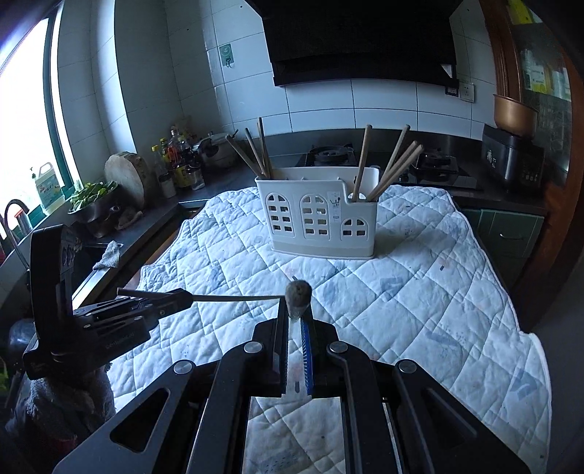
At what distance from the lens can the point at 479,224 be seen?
22.67 inches

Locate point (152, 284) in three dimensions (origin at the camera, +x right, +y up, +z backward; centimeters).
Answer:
(-28.5, -7.6, -39.8)

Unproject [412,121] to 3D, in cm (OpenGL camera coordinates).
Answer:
(60.9, 63.4, -86.8)

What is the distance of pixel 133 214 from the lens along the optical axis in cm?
78.6

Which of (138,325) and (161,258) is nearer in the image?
(138,325)

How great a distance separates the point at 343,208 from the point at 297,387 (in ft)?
0.82

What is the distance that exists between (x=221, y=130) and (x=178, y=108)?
1.089ft

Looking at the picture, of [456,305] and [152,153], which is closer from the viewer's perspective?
[456,305]

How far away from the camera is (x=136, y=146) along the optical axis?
0.81 meters

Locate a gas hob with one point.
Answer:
(329, 155)

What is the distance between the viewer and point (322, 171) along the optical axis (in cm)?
36.2

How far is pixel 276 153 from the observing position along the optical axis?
1.13 m

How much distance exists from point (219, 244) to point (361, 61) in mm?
979

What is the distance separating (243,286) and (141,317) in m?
0.23

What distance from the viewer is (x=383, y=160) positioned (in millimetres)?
859

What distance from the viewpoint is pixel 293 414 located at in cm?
19.2

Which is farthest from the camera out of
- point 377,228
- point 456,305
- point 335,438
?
point 377,228

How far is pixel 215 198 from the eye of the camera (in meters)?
0.70
